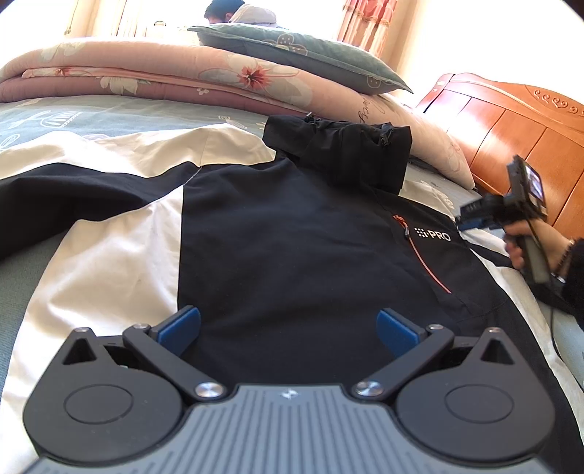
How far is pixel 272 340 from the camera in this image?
0.14 m

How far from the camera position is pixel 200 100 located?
25.26 inches

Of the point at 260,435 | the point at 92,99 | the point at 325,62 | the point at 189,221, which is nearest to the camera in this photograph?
the point at 260,435

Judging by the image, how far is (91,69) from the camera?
0.51 metres

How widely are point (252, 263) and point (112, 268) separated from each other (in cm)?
9.2

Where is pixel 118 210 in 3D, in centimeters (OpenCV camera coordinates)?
(-12.0, -2.5, 16.3)

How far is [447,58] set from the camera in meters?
1.34

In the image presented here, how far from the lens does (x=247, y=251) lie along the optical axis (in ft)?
0.64

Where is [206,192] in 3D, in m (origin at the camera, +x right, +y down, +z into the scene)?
(-0.075, -0.048, 0.235)

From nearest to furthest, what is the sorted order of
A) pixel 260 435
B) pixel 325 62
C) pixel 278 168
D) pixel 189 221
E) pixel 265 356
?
pixel 260 435, pixel 265 356, pixel 189 221, pixel 278 168, pixel 325 62

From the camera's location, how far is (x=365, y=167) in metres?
0.37

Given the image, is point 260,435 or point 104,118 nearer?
point 260,435

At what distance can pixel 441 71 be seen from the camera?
1.39m

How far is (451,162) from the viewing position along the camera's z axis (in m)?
0.84

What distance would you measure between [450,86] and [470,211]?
1.48 meters

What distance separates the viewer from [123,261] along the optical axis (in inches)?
5.40

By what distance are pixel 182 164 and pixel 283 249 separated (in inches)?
5.88

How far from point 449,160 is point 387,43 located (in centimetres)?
181.9

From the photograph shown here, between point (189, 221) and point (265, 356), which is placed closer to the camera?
point (265, 356)

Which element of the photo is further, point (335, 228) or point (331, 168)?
point (331, 168)

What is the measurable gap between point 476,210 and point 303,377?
1.147 feet

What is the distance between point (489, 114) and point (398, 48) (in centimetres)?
145.5

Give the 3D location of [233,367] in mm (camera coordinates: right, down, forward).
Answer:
(-27, 59, 121)
